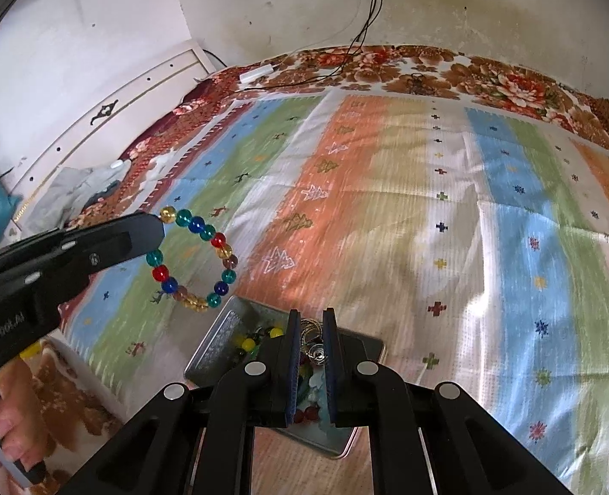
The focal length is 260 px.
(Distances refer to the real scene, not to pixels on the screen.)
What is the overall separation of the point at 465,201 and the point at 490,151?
0.183 metres

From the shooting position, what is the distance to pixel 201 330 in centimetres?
28.0

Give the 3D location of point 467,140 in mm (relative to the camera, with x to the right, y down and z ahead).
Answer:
(318, -215, 414)

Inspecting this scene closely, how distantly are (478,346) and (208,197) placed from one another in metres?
0.461

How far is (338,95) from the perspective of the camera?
64.2cm

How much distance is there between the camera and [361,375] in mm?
73

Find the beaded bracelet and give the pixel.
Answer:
(196, 258)

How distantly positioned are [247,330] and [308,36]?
111.4cm

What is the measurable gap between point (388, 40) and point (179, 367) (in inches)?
44.53

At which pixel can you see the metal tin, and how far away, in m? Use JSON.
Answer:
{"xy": [235, 339], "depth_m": 0.240}

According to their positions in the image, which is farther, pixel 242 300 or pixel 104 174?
pixel 104 174

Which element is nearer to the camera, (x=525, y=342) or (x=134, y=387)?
(x=525, y=342)

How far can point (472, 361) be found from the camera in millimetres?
191

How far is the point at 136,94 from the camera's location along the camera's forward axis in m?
0.787

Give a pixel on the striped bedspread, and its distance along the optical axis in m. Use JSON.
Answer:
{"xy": [444, 215], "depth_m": 0.314}

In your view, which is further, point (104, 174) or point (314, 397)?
point (104, 174)

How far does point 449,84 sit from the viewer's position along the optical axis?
0.596 m

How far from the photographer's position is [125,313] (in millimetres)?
315

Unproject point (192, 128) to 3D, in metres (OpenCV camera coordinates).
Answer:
(-0.361, -0.382, 0.726)

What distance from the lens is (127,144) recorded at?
0.794 m
